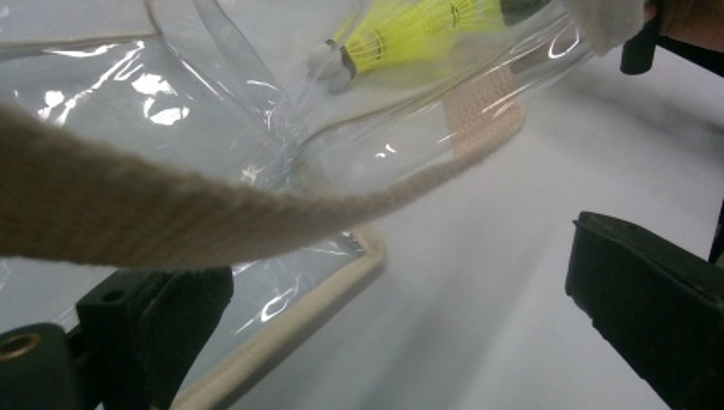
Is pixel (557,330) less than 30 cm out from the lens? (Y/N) Y
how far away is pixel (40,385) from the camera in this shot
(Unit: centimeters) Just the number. 4.9
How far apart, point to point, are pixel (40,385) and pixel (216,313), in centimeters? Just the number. 3.7
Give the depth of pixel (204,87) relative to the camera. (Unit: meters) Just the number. 0.240
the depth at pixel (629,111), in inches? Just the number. 13.6
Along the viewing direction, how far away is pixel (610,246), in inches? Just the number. 3.0
